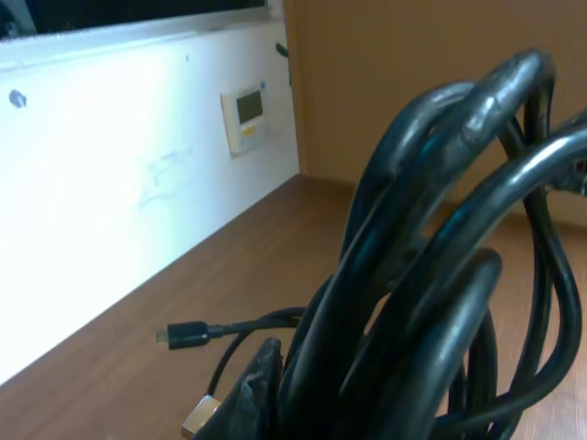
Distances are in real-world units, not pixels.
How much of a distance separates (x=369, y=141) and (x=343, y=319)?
2.883ft

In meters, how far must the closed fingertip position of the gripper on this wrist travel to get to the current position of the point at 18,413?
0.567

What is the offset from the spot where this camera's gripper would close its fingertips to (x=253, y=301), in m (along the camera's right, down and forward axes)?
(-0.067, 0.096, 0.543)

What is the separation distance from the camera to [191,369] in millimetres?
532

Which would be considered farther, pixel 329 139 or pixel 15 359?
pixel 329 139

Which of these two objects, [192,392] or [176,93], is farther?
[176,93]

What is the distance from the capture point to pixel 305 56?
35.41 inches

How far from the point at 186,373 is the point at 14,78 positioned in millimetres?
416

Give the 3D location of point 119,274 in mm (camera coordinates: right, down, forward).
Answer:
(-281, 88, 661)

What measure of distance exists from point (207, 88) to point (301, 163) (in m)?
0.372

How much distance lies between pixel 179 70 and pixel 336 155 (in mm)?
433

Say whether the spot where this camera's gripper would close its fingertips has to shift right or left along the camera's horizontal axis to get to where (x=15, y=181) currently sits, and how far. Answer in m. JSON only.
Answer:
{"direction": "left", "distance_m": 0.347}

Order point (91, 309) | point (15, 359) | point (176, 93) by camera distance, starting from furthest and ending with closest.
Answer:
point (176, 93) → point (91, 309) → point (15, 359)

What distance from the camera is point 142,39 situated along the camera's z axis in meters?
0.621

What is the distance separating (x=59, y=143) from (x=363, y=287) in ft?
1.919

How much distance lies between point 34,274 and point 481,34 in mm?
804

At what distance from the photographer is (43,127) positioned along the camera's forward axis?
522 mm

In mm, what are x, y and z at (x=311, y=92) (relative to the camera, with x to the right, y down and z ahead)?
(43, -301, 934)

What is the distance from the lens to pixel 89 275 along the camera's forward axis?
618mm

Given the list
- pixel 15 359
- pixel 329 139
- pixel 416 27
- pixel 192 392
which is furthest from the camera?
pixel 329 139

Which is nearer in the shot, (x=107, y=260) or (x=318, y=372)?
(x=318, y=372)

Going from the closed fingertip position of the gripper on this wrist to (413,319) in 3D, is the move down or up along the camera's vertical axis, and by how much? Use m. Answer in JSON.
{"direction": "up", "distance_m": 0.017}

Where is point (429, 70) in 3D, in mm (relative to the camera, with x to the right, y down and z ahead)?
(269, -294, 763)

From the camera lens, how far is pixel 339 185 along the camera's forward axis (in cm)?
98.0

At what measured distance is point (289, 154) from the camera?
1.002 meters

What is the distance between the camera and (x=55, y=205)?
0.554 m

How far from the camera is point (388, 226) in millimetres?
65
